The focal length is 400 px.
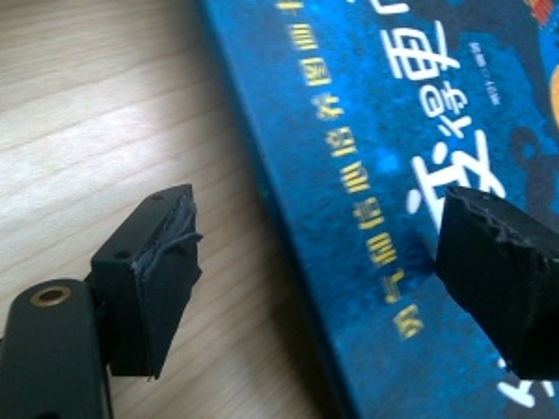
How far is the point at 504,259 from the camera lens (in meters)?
0.074

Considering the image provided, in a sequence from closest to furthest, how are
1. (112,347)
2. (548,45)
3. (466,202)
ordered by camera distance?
(112,347) → (466,202) → (548,45)

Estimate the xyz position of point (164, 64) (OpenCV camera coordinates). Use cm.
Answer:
(-3.2, -4.1, 11.2)

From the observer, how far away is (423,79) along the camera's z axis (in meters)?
0.111

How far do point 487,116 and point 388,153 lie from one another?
4.9 centimetres

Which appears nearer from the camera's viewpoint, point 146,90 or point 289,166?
point 289,166

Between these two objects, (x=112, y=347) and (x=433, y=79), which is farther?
(x=433, y=79)

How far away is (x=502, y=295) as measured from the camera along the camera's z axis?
7.4cm

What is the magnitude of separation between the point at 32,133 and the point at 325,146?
0.068m

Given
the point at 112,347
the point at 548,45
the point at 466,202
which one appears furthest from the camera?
the point at 548,45

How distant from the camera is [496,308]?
0.076 m

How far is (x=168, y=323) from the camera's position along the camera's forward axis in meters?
0.072

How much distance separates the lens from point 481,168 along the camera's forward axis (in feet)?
0.383

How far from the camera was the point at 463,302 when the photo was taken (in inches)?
3.42

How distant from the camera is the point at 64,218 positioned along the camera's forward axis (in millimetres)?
92

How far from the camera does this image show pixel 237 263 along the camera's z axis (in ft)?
0.357

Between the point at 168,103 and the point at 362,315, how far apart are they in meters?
0.074

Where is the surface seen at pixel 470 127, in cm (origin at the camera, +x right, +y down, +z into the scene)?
(5.6, -2.4, 11.8)

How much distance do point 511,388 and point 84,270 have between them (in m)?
0.108

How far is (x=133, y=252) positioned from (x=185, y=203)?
0.020 metres

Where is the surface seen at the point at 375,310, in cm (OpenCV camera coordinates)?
(2.1, 2.2, 9.0)
